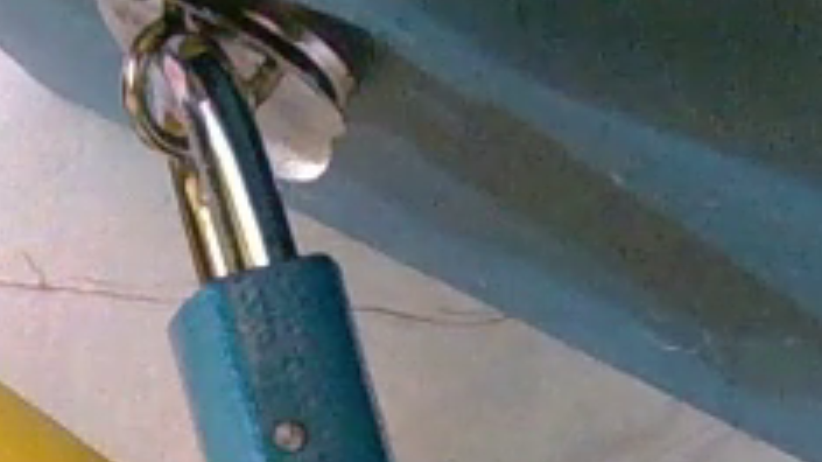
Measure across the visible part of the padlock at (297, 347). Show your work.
True span ≈ 1.1 cm
Edge pixels: (188, 379), (356, 331)
Span in the image = sqrt((356 - 188)^2 + (379 - 331)^2) = 175 px
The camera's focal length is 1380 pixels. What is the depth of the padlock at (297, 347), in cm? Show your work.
Distance = focal length * true span / span in the image = 1380 * 1.1 / 175 = 8.7 cm
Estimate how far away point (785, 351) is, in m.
0.09
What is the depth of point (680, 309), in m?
0.09
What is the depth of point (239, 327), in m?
0.08
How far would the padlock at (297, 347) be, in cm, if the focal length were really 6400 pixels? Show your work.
Distance = focal length * true span / span in the image = 6400 * 1.1 / 175 = 40.2 cm
